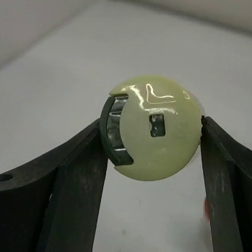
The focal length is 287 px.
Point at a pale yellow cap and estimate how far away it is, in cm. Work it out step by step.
Position in the image: (153, 137)
Edge pixels: (128, 177), (171, 80)
Apparent size = sqrt((171 - 128)^2 + (177 - 80)^2) = 106 px
True size: about 4.7 cm
Depth = focal length * true size / apparent size = 287 * 4.7 / 106 = 12.7 cm
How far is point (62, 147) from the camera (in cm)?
10.2
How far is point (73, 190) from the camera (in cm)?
9.4
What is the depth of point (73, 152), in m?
0.10
